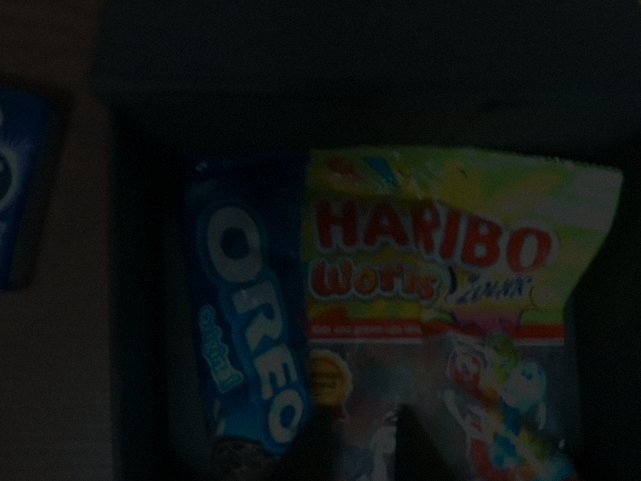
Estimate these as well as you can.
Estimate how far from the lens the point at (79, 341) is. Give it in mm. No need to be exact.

215

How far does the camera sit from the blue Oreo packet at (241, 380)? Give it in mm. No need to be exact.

175

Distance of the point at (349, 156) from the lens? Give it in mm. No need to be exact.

209

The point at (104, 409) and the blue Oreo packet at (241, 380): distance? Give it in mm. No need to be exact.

77

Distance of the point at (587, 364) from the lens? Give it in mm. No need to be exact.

223

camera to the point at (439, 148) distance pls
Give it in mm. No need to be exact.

207

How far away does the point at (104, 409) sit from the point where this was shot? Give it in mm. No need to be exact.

214

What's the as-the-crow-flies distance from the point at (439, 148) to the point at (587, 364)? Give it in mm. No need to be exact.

123

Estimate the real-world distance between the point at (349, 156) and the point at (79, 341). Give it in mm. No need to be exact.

137

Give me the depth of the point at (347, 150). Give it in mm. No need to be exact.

207

